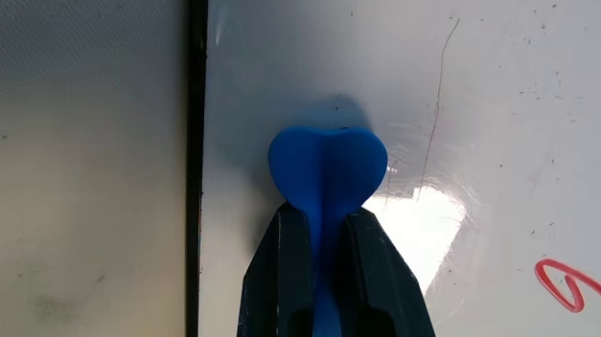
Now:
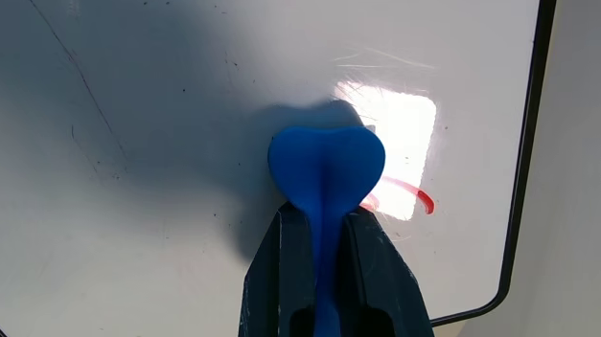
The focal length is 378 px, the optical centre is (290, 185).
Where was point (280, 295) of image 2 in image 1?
on the gripper
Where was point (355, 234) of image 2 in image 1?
on the gripper
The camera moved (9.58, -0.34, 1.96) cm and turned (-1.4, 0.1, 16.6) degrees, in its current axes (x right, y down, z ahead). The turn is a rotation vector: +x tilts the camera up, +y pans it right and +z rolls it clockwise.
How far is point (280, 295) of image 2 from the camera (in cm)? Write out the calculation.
In image 1: it moves with the camera, so can't triangulate
Depth ≈ 8.0 cm
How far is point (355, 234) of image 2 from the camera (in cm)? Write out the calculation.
In image 1: it moves with the camera, so can't triangulate
Depth ≈ 10.0 cm
